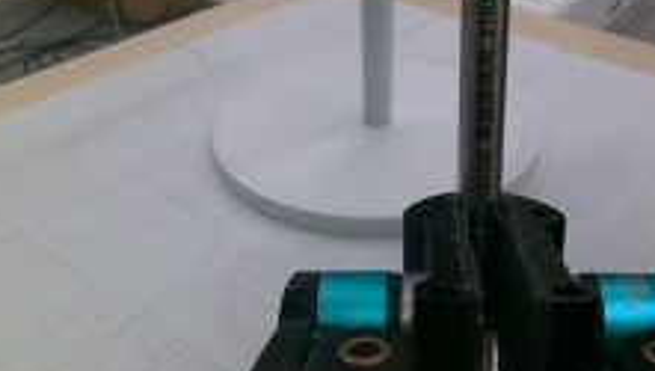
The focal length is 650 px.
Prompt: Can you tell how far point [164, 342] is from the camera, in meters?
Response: It's about 0.294 m away.

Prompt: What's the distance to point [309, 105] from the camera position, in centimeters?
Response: Somewhere near 44.1 cm.

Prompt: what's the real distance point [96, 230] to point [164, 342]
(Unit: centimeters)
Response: ~9.8 cm

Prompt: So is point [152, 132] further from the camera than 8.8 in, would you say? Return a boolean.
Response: True

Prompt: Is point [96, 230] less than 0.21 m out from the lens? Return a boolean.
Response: False

